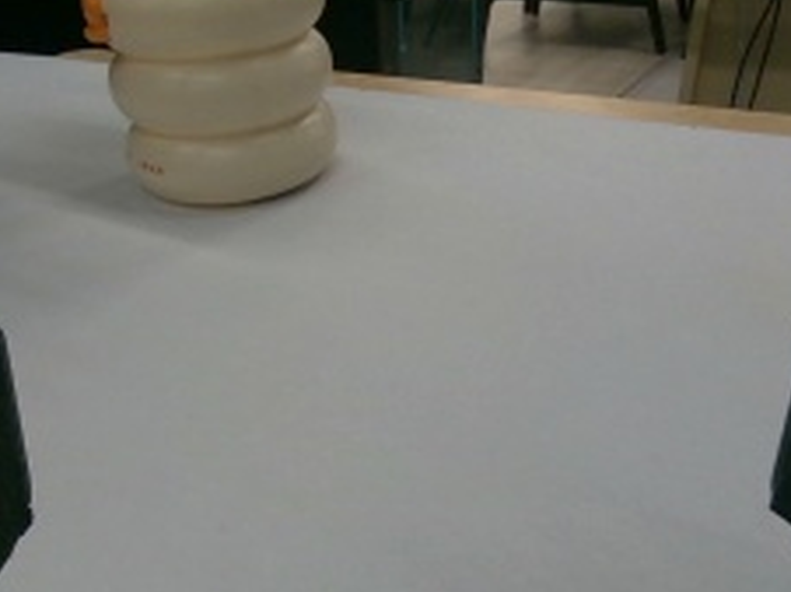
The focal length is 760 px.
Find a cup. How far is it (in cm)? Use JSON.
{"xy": [222, 89], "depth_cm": 32.0}
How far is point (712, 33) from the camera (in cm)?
137.2
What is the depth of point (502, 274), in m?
0.285
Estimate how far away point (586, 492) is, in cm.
19.2
